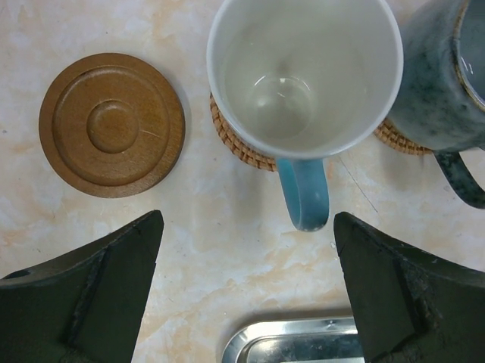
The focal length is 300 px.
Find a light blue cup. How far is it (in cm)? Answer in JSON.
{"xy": [275, 83], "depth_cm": 21.7}
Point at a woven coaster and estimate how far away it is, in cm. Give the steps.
Position in the image: (265, 162)
Opposite edges: (211, 113), (267, 170)
Size in pixels = √((267 − 211)² + (170 − 113)²) = 80 px
Real size ≈ 6.2 cm
Distance from the camera = focal length × real size / size in pixels = 300 × 6.2 / 80 = 23.2 cm
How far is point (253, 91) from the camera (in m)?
0.22
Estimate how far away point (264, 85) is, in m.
0.22
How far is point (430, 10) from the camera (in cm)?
15.5
